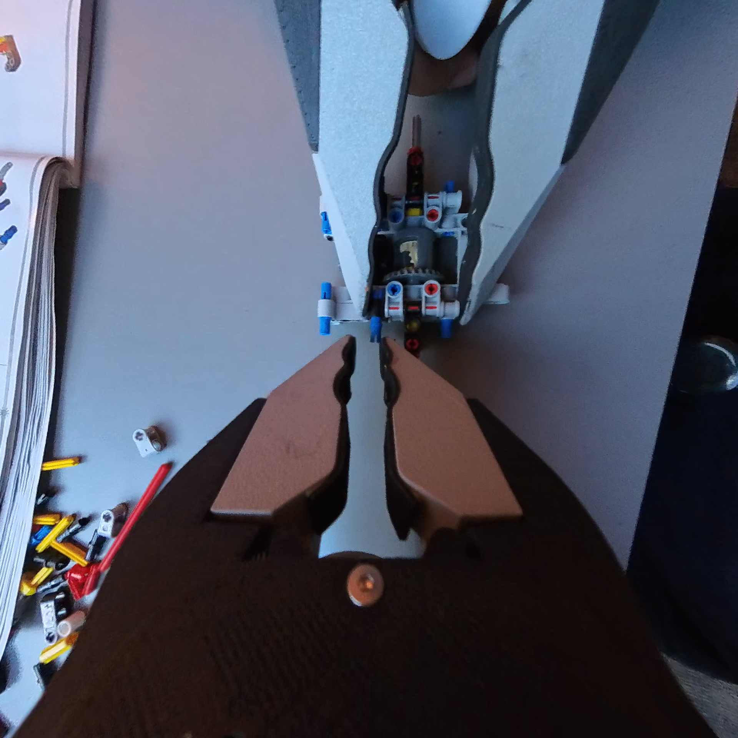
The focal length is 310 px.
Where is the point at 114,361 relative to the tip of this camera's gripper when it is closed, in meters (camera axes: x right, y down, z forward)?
(-0.143, 0.011, 0.021)

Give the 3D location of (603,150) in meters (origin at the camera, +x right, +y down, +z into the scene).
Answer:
(0.119, -0.111, 0.157)

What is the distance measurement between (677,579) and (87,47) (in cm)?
49.6

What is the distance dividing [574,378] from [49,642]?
0.295m

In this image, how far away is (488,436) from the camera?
8.2cm

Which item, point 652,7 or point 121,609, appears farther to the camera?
point 652,7

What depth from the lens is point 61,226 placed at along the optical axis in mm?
182

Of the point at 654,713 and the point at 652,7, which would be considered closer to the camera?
the point at 654,713

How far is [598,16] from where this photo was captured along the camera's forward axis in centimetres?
8.0

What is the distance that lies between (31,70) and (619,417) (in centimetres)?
37.8

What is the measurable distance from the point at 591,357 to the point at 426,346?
0.080 m

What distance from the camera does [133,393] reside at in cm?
17.1

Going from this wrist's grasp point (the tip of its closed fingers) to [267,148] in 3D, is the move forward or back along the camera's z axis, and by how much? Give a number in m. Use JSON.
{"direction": "forward", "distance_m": 0.021}

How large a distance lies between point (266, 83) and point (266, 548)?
232mm

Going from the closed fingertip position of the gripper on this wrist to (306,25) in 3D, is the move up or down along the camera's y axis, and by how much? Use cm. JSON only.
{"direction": "up", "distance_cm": 8.0}

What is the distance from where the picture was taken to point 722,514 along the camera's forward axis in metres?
0.168

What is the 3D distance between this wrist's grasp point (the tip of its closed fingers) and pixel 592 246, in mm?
121

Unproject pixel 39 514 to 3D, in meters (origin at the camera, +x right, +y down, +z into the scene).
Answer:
(-0.182, 0.080, 0.171)

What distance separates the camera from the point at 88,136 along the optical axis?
18.4 cm

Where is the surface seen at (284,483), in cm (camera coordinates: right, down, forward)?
(-1.9, 2.6, 7.0)

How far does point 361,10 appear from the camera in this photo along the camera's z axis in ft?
0.272

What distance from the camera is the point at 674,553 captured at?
0.197 m

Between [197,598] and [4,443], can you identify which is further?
[4,443]

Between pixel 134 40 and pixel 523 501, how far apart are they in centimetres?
30.8

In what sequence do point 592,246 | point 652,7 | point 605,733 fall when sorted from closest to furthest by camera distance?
1. point 605,733
2. point 652,7
3. point 592,246

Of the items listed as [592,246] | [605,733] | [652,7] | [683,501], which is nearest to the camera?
[605,733]

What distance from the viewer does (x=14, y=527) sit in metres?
0.166
